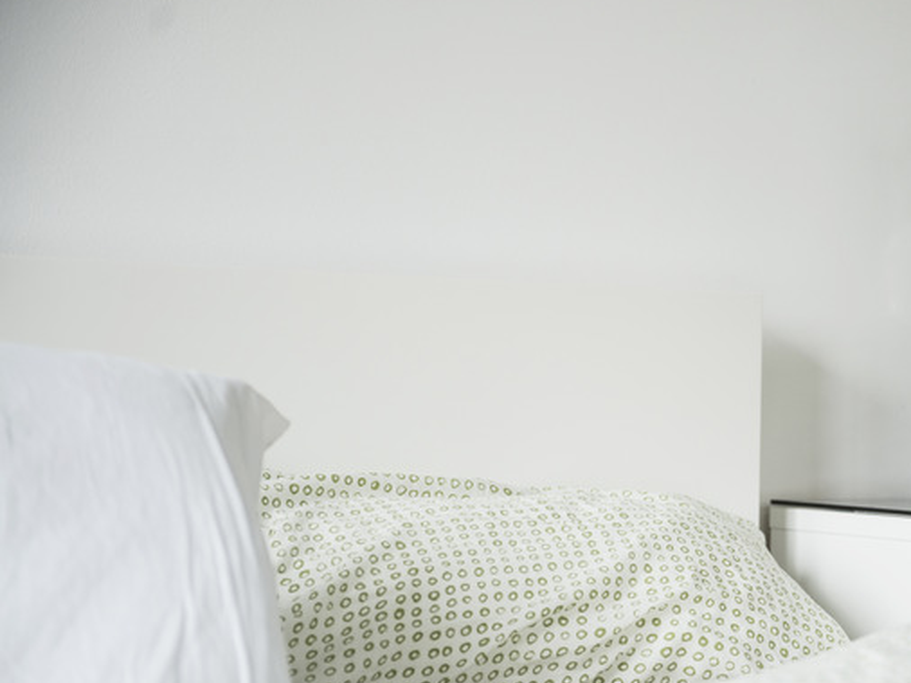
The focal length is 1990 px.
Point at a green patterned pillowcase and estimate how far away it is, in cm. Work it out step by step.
Position in the image: (517, 599)
Edge pixels: (279, 599), (841, 631)
Size in the image = sqrt((841 - 279)**2 + (631 - 599)**2) = 563 px
Actual size ~ 55.9 cm
Depth = focal length * actual size / size in the image = 1990 * 55.9 / 563 = 197.6 cm
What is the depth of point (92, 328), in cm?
211.7
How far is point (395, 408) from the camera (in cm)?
225.9
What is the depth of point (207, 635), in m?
1.562
